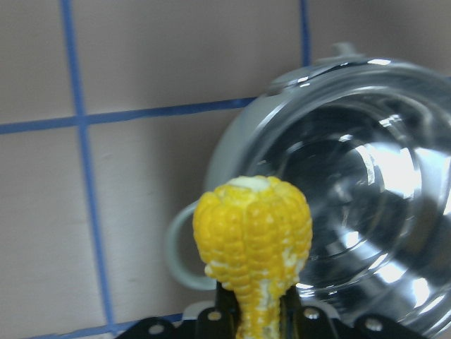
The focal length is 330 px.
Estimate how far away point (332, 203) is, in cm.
36.1
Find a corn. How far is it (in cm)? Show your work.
Location: (252, 222)
Edge pixels: (201, 257), (306, 257)
Size in pixels = 306 - 201 = 105 px
True size: about 4.3 cm
Distance from the camera = focal length * true size / size in pixels = 330 * 4.3 / 105 = 13.5 cm
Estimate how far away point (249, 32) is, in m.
0.35
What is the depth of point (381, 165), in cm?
35.4
